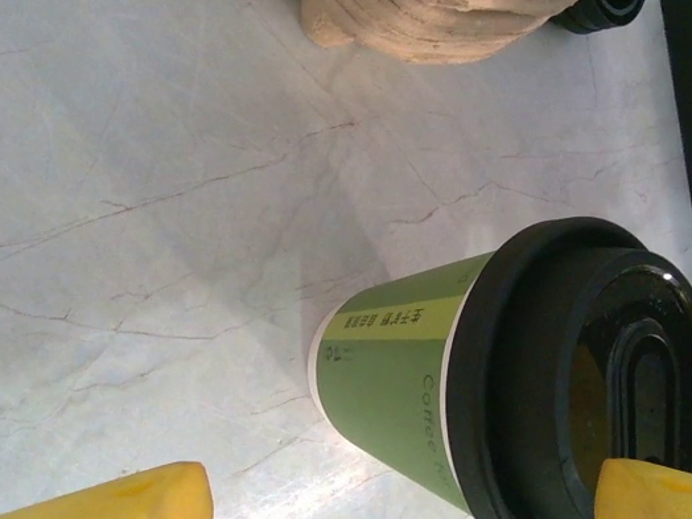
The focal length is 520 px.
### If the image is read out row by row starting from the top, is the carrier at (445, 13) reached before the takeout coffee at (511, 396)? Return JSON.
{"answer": "yes"}

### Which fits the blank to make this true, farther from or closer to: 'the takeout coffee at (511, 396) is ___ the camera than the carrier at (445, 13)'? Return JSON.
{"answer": "closer to"}

